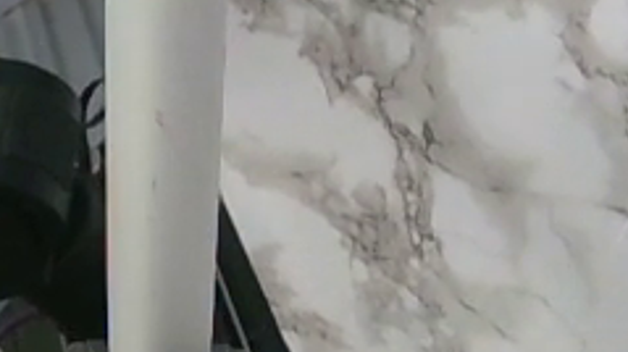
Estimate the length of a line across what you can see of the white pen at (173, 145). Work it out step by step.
Real span ≈ 1.2 cm
Edges: (109, 145), (219, 145)
Apparent span = 219 - 109 = 110 px
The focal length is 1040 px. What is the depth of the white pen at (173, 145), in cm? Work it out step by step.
Depth = focal length * real span / apparent span = 1040 * 1.2 / 110 = 11.3 cm
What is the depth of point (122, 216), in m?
0.12
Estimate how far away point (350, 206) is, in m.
0.47
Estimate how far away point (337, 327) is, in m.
0.44
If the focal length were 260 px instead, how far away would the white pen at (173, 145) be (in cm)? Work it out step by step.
Depth = focal length * real span / apparent span = 260 * 1.2 / 110 = 2.8 cm
